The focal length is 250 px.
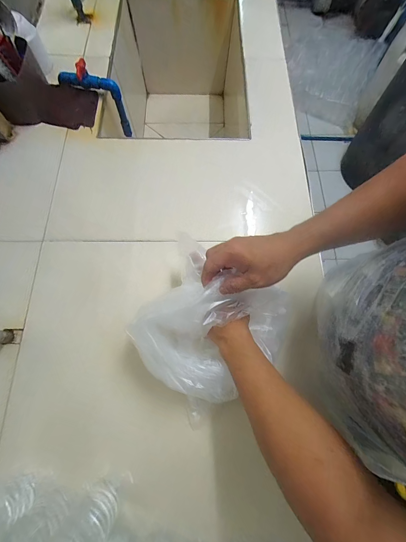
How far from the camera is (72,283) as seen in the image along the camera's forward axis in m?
0.539

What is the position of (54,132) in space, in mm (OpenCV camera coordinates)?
(-396, -367, 671)

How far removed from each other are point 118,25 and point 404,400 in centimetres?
146.6

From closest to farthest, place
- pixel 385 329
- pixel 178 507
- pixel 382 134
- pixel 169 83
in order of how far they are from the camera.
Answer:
pixel 385 329 < pixel 178 507 < pixel 169 83 < pixel 382 134

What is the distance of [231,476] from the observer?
0.466m

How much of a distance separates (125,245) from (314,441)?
46.7cm

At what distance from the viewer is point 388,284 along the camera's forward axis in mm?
271

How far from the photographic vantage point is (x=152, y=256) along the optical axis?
1.800 ft

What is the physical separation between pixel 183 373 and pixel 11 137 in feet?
2.416

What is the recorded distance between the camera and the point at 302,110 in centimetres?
195.0

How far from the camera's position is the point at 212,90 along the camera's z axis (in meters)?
1.290

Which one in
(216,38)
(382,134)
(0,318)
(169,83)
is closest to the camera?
(0,318)

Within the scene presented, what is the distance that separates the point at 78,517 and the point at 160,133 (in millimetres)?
1370

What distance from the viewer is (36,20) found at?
84.4cm

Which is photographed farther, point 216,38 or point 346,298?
point 216,38

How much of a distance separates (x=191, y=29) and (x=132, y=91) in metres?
0.377

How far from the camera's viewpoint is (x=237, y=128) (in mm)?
1282

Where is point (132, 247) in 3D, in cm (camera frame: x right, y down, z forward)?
(-15.5, -5.0, 54.9)

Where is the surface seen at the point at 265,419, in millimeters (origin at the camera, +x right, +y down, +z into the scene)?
(72, 170, 286)

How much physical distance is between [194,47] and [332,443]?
1453mm

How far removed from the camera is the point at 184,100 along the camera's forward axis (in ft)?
4.324

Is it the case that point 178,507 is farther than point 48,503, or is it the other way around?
point 178,507
